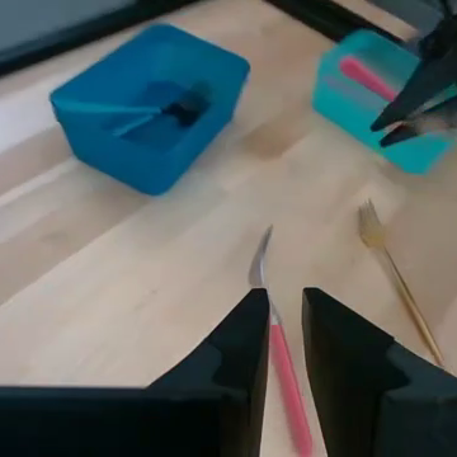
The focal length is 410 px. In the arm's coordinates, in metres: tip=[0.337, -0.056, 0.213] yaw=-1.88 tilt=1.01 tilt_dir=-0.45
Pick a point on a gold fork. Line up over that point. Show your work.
Gold fork: at (372, 229)
Spot straight below the gripper: (189, 449)
Offset right in the image: about 0.166 m
Offset up in the image: about 0.203 m
Image right, in the arm's axes = (cos(yaw), sin(yaw)) = (cos(-1.88), sin(-1.88)) = (-0.304, -0.953)
Image up, in the arm's axes = (-sin(yaw), cos(yaw)) = (0.953, -0.304)
Move = offset right * image right + offset up * image up = 0.166 * (-0.304, -0.953) + 0.203 * (0.953, -0.304) = (0.143, -0.220) m
New position = tip + move = (0.337, -0.056) + (0.143, -0.220) = (0.480, -0.276) m
Distance to move = sqrt(0.143^2 + (-0.220)^2) = 0.262 m
Lined up before the move (within 0.02 m)? 0.262 >= 0.02, so no
